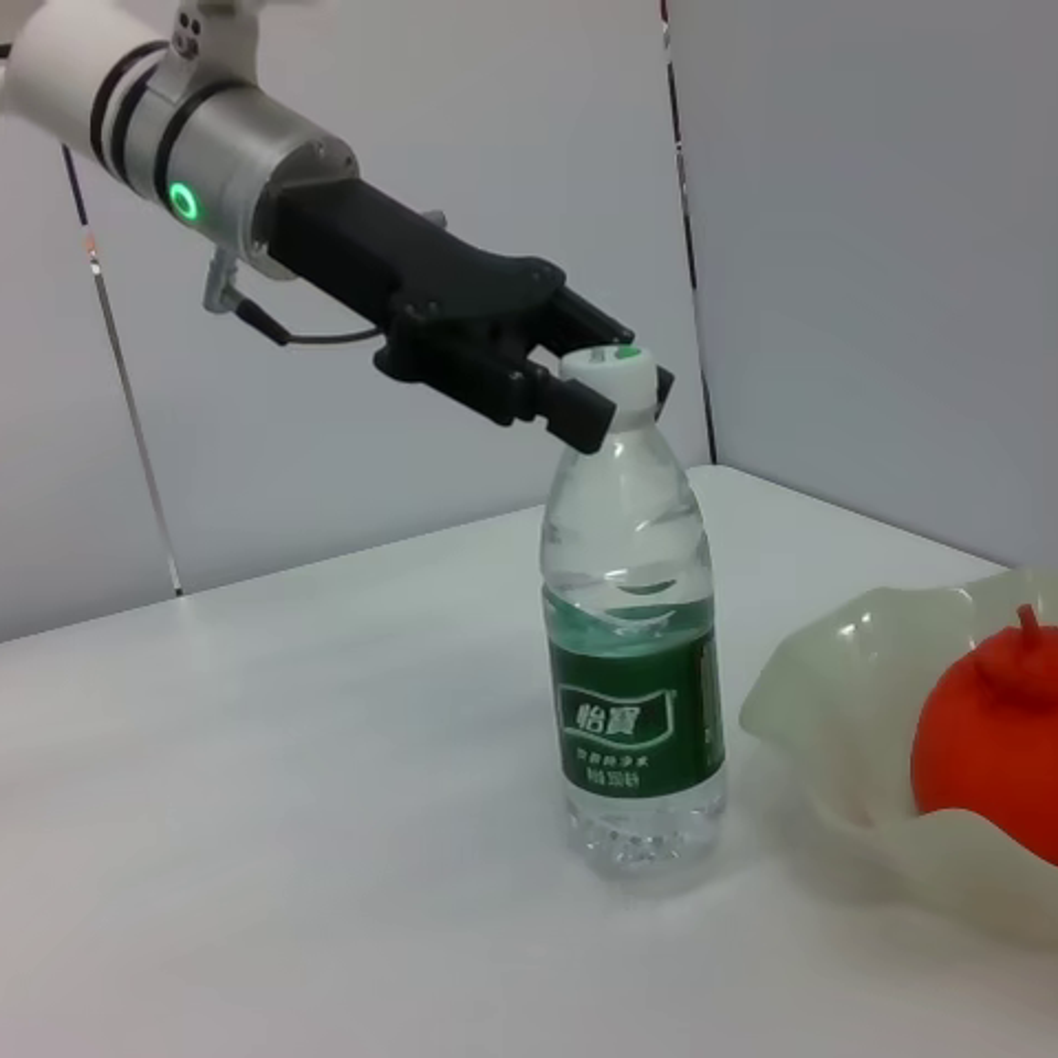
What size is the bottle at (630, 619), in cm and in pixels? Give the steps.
Physical size: about 18.8 cm
Opposite edges: (608, 349), (651, 872)
Size in pixels = sqrt((651 - 608)^2 + (872 - 349)^2) = 525 px
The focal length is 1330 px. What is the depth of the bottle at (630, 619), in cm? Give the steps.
Distance from the camera = focal length * physical size / size in pixels = 1330 * 18.8 / 525 = 47.6 cm
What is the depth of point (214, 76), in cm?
47.2
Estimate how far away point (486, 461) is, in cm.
94.5
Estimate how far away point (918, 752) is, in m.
0.48
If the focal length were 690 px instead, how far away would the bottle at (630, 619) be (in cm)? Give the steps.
Distance from the camera = focal length * physical size / size in pixels = 690 * 18.8 / 525 = 24.7 cm
